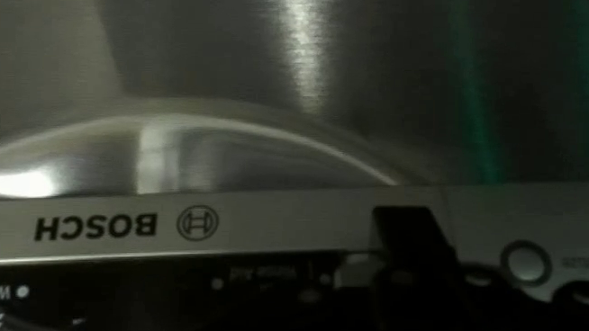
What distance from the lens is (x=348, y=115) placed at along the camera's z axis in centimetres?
22.8

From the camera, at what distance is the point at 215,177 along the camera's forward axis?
0.21 metres

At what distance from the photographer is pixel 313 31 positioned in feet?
0.83

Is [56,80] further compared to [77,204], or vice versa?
[56,80]

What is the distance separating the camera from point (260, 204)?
18.4cm

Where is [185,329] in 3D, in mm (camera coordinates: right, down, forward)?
(-28, 42, 166)

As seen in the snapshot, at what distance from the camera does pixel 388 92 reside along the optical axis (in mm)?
235

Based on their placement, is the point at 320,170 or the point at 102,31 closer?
the point at 320,170

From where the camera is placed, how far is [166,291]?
170 millimetres

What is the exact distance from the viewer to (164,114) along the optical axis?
0.23m

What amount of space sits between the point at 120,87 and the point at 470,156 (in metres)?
0.12

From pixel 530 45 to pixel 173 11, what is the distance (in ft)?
0.45

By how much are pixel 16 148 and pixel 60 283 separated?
0.07m

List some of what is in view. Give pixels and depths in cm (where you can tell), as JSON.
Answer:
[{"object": "round Sanitize button", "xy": [525, 263], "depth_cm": 17.5}, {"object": "small light button", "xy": [358, 269]}]

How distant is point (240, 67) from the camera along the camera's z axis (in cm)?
24.3

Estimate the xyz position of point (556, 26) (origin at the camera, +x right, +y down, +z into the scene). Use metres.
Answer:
(0.099, -0.053, 0.254)

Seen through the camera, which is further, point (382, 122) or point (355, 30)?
point (355, 30)

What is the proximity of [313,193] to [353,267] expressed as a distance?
0.03 meters
